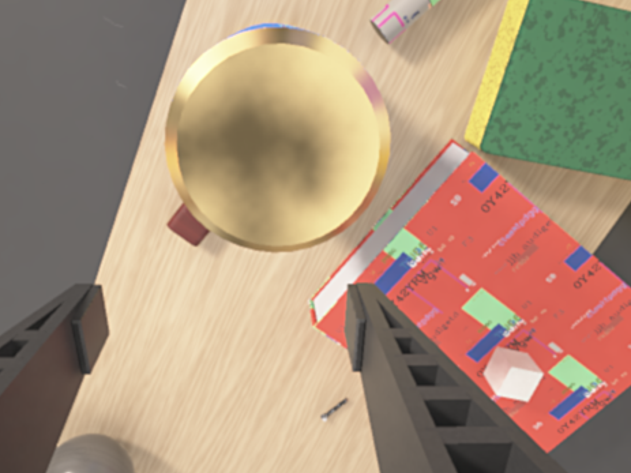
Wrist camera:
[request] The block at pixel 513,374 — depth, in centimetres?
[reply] 28.1cm from the camera.
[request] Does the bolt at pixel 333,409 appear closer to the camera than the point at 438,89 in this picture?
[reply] no
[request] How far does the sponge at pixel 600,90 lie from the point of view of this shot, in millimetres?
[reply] Approximately 250mm.
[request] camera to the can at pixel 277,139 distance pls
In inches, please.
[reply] I'd estimate 5.9in.
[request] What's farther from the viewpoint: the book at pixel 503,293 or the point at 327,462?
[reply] Probably the point at 327,462.
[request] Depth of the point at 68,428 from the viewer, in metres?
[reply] Its depth is about 0.330m.
